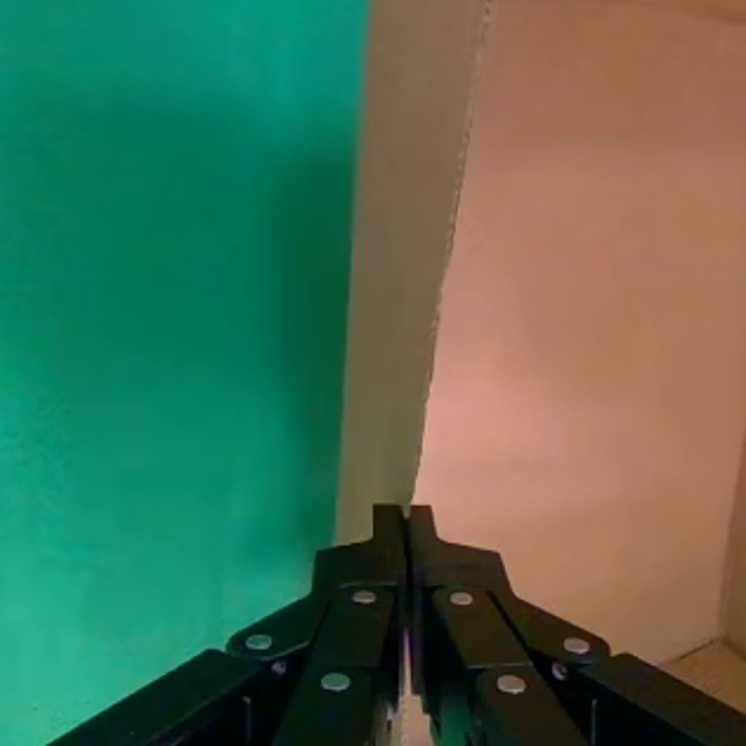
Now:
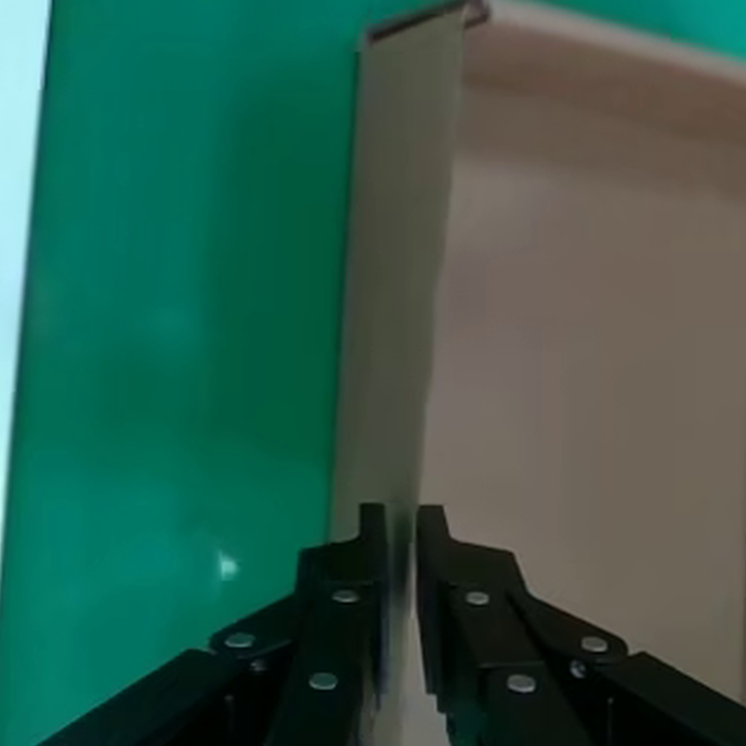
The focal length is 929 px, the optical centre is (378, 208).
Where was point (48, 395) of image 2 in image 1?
out of view
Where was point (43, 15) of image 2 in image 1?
out of view
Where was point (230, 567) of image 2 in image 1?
out of view
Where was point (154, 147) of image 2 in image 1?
out of view
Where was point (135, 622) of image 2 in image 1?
out of view
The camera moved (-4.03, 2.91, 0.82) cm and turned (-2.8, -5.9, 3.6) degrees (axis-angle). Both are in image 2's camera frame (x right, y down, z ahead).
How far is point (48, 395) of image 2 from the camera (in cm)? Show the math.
In image 1: out of view, so can't triangulate
Estimated depth ≈ 20.2 cm
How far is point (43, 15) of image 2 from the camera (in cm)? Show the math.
In image 1: out of view, so can't triangulate
Estimated depth ≈ 20.4 cm
